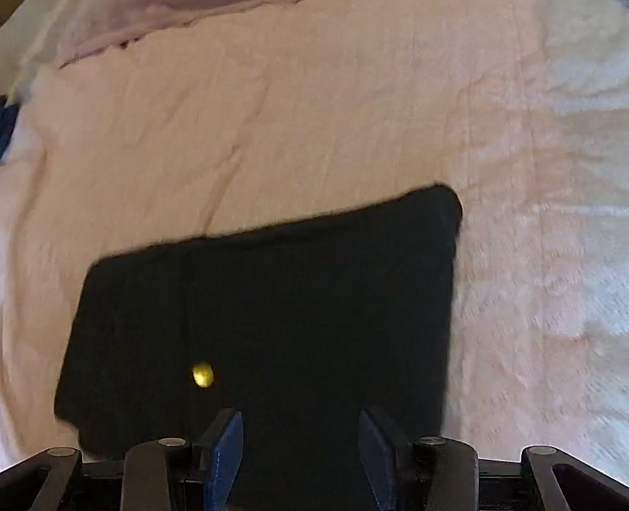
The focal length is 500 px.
**Pick the farther one: point <609, 230> or point <112, 174>.**
point <112, 174>

**The folded black garment at <269, 330> and point <163, 296>: distance?**
3.7 inches

**Point <308, 94> is it farther from camera than the folded black garment at <269, 330>? Reply YES or NO.**
YES

**please estimate depth for point <482, 195>**
15.7 inches

